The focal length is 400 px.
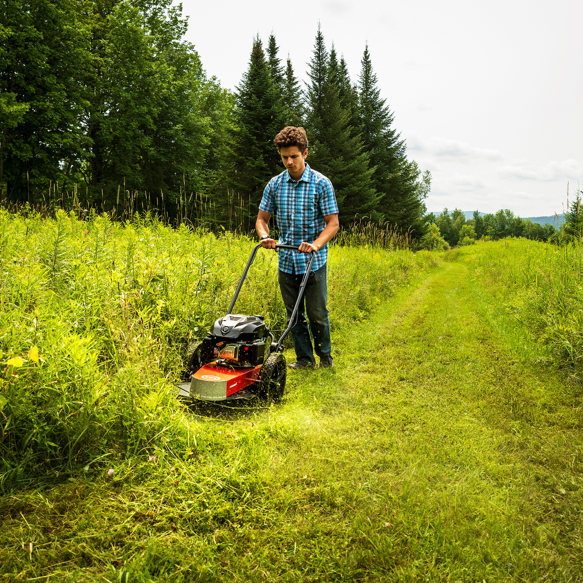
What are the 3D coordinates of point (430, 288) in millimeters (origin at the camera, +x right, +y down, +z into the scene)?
(4154, -83, 11992)

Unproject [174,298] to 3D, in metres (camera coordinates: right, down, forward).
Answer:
(-1.25, 0.08, 4.30)

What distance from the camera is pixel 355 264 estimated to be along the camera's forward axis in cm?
945

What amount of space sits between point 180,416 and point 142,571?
114 cm

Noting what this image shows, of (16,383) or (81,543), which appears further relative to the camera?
(16,383)

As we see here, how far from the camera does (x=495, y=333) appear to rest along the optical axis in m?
6.39

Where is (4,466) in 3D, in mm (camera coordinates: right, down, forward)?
(-1604, 981, 2238)

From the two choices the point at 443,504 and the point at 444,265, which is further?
the point at 444,265

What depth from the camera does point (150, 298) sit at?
4141 mm

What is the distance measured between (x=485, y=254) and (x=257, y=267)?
17.6 m

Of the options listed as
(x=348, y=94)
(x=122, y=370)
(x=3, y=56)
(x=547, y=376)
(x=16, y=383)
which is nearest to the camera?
(x=16, y=383)

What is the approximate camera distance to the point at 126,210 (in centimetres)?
765

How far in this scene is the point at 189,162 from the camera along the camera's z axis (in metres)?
29.5

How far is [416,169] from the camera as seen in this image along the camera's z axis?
6569cm

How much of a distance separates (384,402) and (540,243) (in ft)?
48.3

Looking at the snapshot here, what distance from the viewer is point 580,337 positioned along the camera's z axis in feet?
15.1

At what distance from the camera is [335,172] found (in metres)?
22.9

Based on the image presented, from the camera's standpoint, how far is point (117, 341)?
3.26m

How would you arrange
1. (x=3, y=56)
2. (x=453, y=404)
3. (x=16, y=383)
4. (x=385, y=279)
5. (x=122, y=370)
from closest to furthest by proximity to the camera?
(x=16, y=383), (x=122, y=370), (x=453, y=404), (x=385, y=279), (x=3, y=56)

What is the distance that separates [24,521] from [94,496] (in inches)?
12.8

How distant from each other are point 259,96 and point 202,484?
73.7ft

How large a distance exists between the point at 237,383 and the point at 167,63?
3224cm

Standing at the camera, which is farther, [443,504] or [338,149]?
[338,149]
